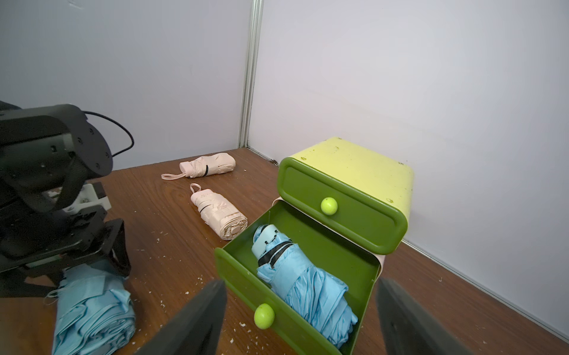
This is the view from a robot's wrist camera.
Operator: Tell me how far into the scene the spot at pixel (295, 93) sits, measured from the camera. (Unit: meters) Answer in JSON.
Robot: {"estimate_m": 0.707}
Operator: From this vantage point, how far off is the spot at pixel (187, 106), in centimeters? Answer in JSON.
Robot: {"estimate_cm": 67.8}
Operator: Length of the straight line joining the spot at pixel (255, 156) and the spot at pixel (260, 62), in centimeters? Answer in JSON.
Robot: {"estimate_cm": 35.3}
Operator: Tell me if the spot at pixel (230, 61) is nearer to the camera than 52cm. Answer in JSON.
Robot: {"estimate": false}
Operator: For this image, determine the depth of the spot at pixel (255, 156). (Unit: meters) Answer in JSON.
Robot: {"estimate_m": 0.899}
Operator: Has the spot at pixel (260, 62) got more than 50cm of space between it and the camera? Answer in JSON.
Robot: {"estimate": true}
